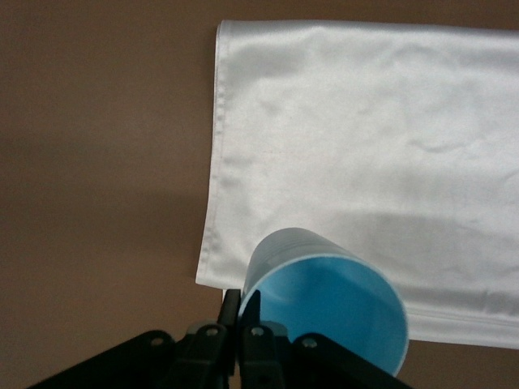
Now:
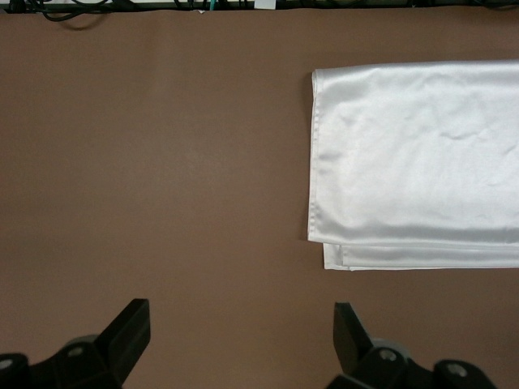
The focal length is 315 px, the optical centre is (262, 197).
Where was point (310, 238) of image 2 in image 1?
[198, 280]
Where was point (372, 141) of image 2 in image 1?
[305, 143]
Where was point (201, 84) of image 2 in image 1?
[53, 30]
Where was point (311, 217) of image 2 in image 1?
[204, 250]
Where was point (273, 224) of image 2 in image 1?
[152, 253]
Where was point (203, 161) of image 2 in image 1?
[54, 151]
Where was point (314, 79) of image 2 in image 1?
[217, 36]
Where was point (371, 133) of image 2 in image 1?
[304, 130]
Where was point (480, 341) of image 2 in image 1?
out of view
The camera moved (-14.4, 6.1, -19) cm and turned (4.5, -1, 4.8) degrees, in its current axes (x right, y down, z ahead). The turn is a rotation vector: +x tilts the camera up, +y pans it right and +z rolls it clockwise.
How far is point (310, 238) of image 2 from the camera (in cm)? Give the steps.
Match in image 1: (198, 280)
Lens distortion: small
With the camera's turn undone = (198, 280) rotated by (-4.5, 1, -4.8) degrees = (211, 312)
Parallax in x = 211 - 310 = -99 px
Pixels from centre = 211 - 262 = -51 px
Depth = (focal length × move right - pixels from centre × move ahead) / parallax = (315 × (-14.4) - (-51) × (-19)) / (-99) = (-4536 - 969) / (-99) = -5505 / (-99) = 55.6 cm
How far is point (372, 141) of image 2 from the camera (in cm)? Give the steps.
Match in image 1: (305, 143)
Lens distortion: small
With the camera's turn undone = (305, 143) rotated by (-4.5, 1, -4.8) degrees = (307, 164)
Parallax in x = 307 - 372 = -65 px
Pixels from centre = 307 - 262 = 45 px
Depth = (focal length × move right - pixels from centre × move ahead) / parallax = (315 × (-14.4) - 45 × (-19)) / (-65) = (-4536 - (-855)) / (-65) = -3681 / (-65) = 56.6 cm
